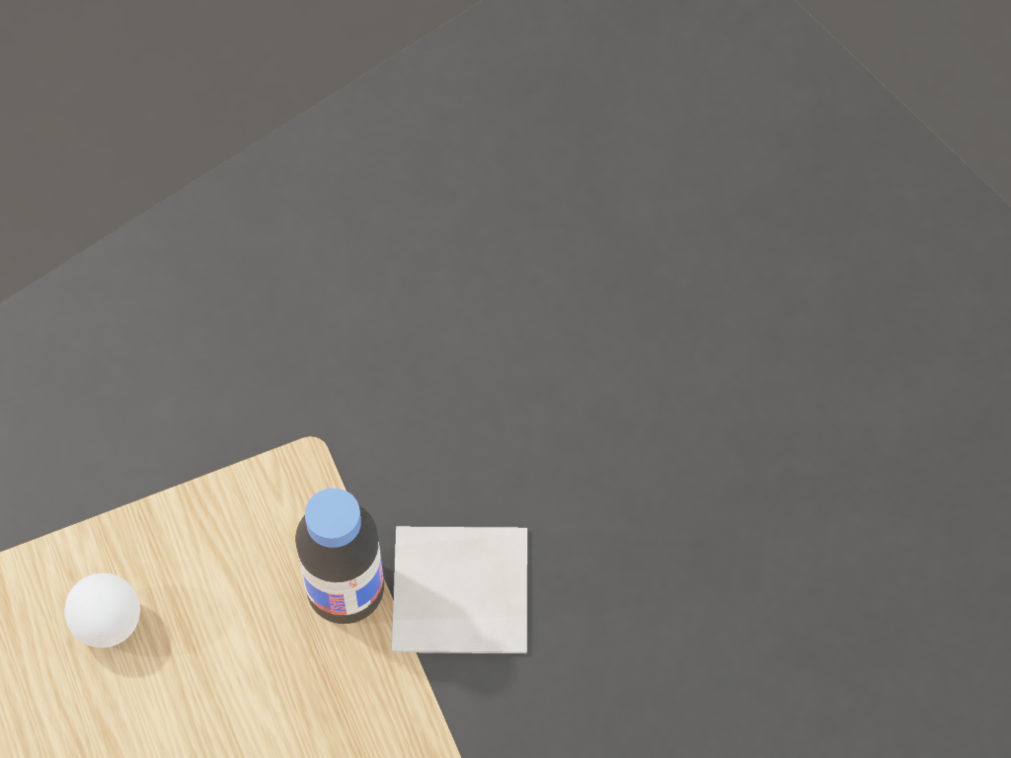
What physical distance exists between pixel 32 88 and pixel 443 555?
1282 millimetres

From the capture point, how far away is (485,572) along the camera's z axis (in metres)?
1.25

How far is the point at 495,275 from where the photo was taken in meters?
1.35

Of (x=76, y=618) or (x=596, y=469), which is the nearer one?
(x=76, y=618)

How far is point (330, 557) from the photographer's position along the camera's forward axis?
1166 mm

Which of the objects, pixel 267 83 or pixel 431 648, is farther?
pixel 267 83

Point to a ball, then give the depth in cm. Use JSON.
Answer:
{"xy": [102, 610], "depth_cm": 120.1}

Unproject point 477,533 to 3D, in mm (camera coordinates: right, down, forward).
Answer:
(-17, 92, 1265)

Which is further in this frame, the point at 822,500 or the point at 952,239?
the point at 952,239

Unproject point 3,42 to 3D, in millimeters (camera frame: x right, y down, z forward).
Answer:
(-567, -380, 2390)

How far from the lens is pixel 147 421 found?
1303mm

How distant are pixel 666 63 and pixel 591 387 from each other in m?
0.25

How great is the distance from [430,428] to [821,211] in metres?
0.30

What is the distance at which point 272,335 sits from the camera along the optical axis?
1.33m

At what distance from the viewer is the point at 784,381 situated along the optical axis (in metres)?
1.32

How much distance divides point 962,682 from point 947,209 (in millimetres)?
323

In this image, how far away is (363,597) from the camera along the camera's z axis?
1215 millimetres

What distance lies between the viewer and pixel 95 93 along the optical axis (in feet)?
7.74
